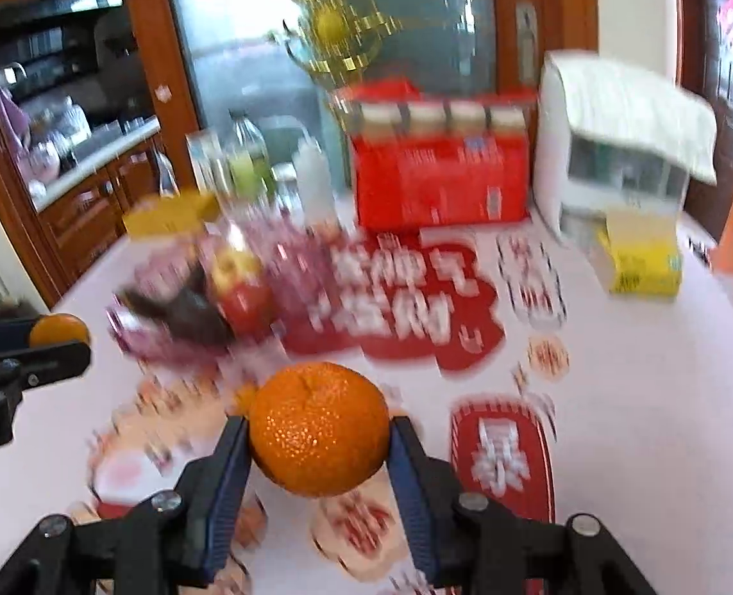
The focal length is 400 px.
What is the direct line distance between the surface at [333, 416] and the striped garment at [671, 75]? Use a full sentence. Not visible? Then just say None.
None

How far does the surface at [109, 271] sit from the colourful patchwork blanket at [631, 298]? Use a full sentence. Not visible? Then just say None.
None

